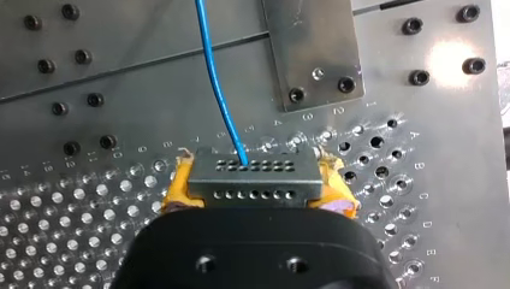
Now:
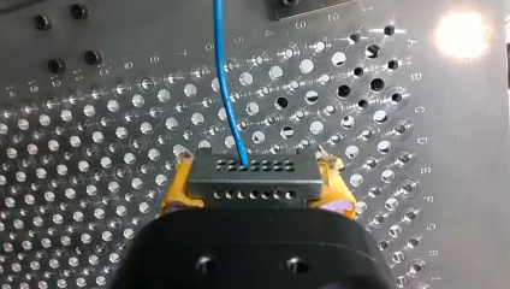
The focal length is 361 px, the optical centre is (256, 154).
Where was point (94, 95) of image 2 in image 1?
[107, 176]
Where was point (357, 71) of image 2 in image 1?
[363, 159]
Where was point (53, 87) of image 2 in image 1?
[67, 167]
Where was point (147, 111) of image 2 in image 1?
[159, 191]
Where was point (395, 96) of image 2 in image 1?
[399, 180]
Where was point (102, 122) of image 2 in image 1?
[115, 200]
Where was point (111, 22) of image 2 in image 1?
[126, 109]
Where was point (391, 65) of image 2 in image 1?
[395, 155]
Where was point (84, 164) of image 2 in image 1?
[95, 239]
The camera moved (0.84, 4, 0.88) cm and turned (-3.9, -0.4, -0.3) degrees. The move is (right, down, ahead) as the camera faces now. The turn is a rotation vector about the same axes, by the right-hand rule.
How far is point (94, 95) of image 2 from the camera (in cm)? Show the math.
Match in image 1: (107, 176)
Lens distortion: small
With the camera's turn undone = (107, 176) rotated by (3.9, 0.4, 0.3) degrees = (110, 151)
Disparity in y = 151 - 95 = 56 px
Pixels from centre = 151 - 154 = -3 px
Depth = (focal length * move down - pixels from centre * move ahead) / disparity = (361 * 4 - (-3) * 0.88) / 56 = (1444 - (-2.64)) / 56 = 1446.64 / 56 = 25.8 cm
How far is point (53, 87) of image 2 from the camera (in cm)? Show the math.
Match in image 1: (67, 167)
Lens distortion: small
With the camera's turn undone = (67, 167) rotated by (3.9, 0.4, 0.3) degrees = (70, 141)
Disparity in y = 141 - 87 = 54 px
Pixels from centre = 141 - 154 = -13 px
Depth = (focal length * move down - pixels from centre * move ahead) / disparity = (361 * 4 - (-13) * 0.88) / 54 = (1444 - (-11.44)) / 54 = 1455.44 / 54 = 27.0 cm
